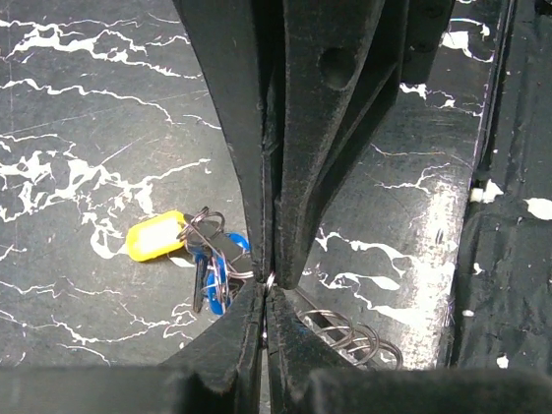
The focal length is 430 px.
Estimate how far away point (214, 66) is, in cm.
9.9
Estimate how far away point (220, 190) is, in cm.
26.4
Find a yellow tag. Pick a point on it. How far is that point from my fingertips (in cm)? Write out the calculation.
Where the fingertips would meet: at (263, 290), depth: about 14.9 cm
Yellow tag: at (152, 235), depth: about 25.1 cm
Forward = object depth - fingertip depth = 25.1 - 14.9 = 10.2 cm
Right of the fingertips: about -6.8 cm
Down from the fingertips: about -2.0 cm
Total distance = sqrt(forward^2 + right^2 + down^2) = sqrt(10.2^2 + (-6.8)^2 + (-2.0)^2) = 12.4 cm
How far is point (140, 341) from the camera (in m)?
0.247
